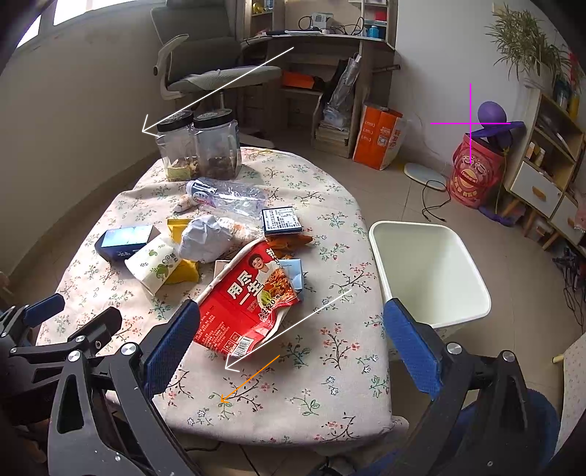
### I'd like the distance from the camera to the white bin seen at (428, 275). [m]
Estimated at 0.479m.

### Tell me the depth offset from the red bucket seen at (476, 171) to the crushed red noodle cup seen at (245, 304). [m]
Estimated -0.585m.

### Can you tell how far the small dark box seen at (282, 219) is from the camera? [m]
Close to 0.367m.

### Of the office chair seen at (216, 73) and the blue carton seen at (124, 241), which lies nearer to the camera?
The blue carton sits closer.

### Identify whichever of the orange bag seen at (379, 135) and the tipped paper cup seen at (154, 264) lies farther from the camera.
The orange bag is the farther one.

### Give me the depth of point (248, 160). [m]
Close to 0.583m.

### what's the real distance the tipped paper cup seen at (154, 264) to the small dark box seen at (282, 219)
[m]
roughly 0.211m

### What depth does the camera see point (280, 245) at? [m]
Roughly 0.342m.

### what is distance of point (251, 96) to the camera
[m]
About 1.249m.

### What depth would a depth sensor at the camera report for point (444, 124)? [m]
The depth is 0.989m.

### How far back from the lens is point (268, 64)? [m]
Maybe 1.091m.

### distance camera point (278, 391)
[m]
I'd estimate 0.214m.

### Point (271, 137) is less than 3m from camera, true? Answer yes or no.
yes

